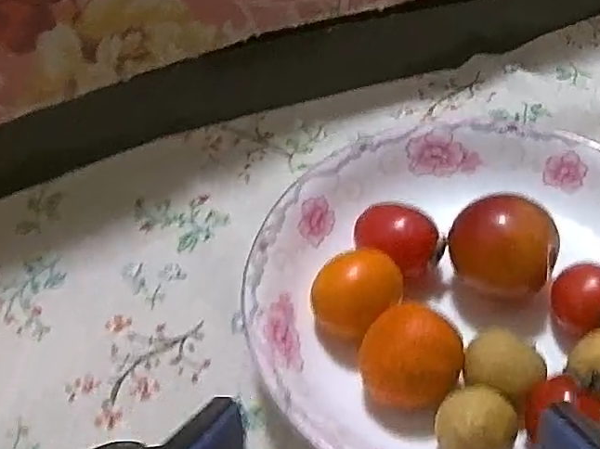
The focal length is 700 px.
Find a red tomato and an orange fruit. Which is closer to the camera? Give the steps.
Red tomato: at (400, 232), depth: about 26.5 cm
Orange fruit: at (410, 353), depth: about 22.1 cm
Comparison: 22.1 < 26.5
Closer to the camera: orange fruit
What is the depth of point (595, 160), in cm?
29.4
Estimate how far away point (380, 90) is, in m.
0.370
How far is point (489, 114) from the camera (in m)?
0.350
